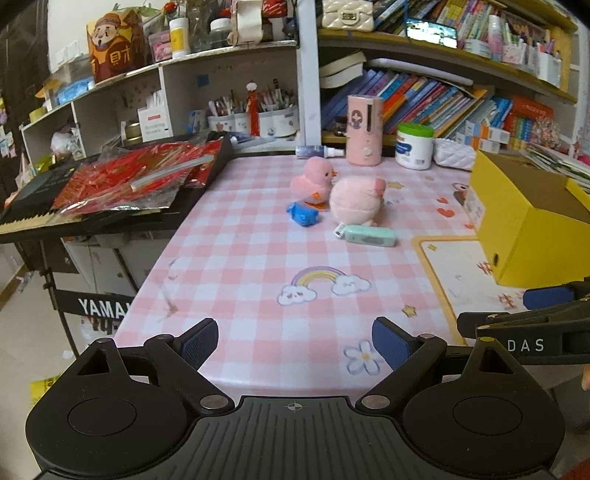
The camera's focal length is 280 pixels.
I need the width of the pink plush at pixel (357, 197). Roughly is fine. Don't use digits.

seven centimetres

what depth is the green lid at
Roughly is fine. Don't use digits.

fifty-seven centimetres

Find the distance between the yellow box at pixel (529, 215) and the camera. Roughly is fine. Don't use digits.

twenty-three centimetres

